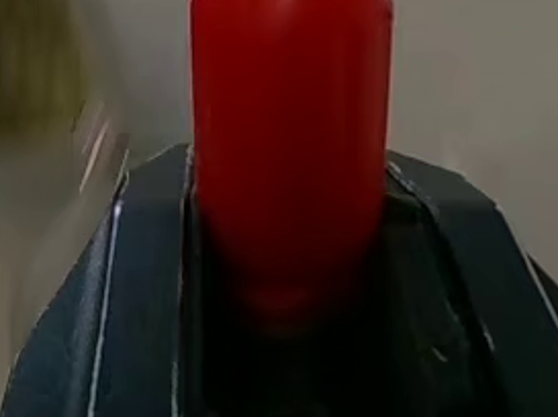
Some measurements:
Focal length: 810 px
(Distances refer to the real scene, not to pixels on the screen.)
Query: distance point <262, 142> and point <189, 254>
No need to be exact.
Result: 1 cm
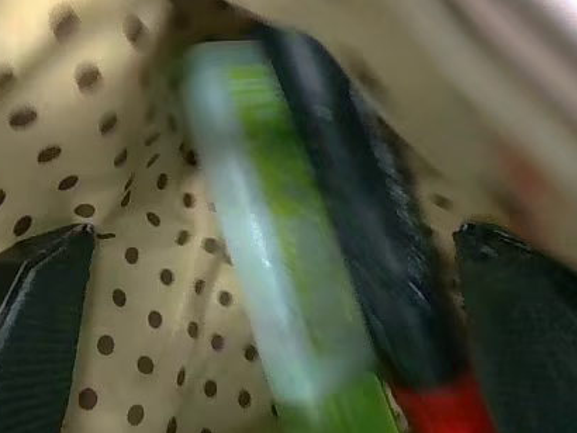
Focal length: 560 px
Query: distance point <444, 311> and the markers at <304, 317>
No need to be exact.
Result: 3 cm
